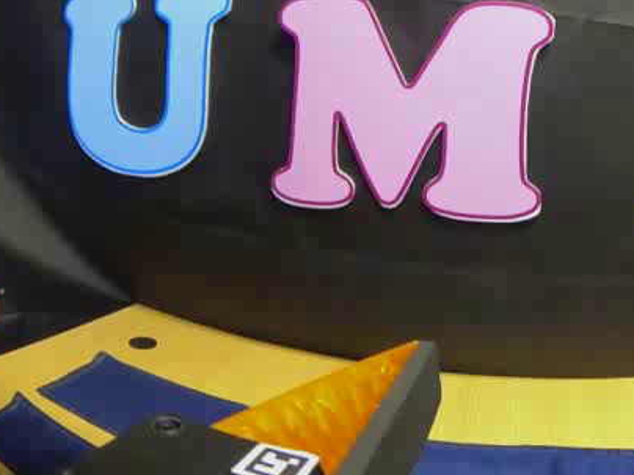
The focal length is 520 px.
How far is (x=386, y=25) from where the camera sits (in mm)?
539

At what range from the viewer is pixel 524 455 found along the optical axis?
0.51 metres

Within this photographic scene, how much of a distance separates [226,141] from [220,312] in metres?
0.29

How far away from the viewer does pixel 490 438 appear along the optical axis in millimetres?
558

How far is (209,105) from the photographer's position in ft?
2.09

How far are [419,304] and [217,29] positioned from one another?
481 millimetres

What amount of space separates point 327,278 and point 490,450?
317mm

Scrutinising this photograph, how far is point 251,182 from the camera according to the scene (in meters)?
0.66

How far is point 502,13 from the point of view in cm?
48.9

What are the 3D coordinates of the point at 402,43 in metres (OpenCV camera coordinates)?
(0.089, -0.253, 0.539)

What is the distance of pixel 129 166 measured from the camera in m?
0.69

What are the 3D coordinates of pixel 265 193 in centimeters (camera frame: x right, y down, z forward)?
(-6.7, -6.0, 65.7)

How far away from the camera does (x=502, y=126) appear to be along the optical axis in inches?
20.99

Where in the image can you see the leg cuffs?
(102,387)

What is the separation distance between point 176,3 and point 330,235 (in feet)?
1.31
